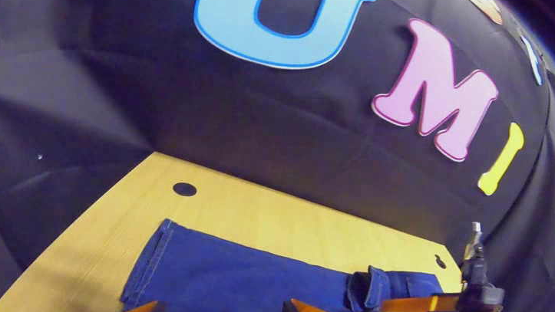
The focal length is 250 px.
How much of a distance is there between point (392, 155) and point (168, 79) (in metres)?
0.513

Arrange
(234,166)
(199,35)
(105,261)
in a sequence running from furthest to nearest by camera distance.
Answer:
(234,166)
(199,35)
(105,261)

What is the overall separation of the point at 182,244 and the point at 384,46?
0.561 m

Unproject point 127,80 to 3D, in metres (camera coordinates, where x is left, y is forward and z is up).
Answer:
(0.290, 0.416, 0.193)

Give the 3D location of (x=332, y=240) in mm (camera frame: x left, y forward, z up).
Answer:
(-129, 504, -203)

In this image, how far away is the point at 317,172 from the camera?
0.563 metres

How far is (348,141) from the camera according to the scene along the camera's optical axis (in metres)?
0.519

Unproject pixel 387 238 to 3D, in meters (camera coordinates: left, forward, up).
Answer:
(-0.318, 0.603, -0.240)

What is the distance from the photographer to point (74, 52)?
349 mm

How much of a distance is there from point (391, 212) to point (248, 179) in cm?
41.2

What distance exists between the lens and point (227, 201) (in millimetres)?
488

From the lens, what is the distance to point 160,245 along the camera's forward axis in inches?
12.40

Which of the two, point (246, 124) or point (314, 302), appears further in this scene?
point (246, 124)

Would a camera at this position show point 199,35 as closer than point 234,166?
Yes

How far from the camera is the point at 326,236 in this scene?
50.8 cm

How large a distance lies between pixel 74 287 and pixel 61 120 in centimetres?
42.7

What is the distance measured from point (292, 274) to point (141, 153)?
46.0 centimetres

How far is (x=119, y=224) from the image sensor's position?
1.063 ft

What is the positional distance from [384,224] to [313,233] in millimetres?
281

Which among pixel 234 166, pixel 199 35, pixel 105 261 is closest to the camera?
pixel 105 261

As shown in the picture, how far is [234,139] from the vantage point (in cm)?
51.8

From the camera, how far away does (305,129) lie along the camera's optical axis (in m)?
0.506
